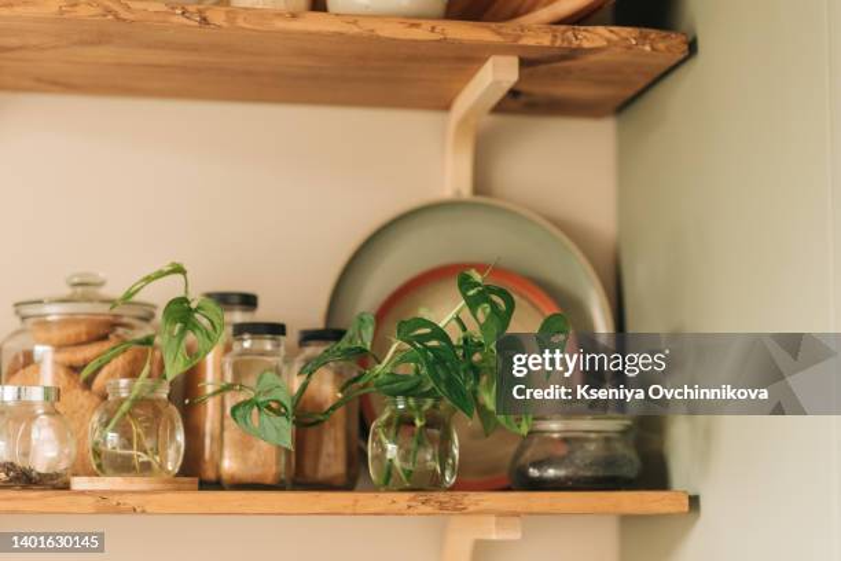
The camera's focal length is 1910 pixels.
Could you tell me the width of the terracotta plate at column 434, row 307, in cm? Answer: roughly 21.3 centimetres
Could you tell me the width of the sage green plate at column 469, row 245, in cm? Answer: roughly 25.9 centimetres
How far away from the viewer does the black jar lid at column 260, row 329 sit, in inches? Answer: roughly 68.5 inches
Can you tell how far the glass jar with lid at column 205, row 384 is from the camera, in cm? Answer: roughly 172.0 centimetres
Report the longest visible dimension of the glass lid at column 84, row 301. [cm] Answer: roughly 12.7 centimetres
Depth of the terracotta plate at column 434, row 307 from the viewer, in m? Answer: roughly 1.897 metres
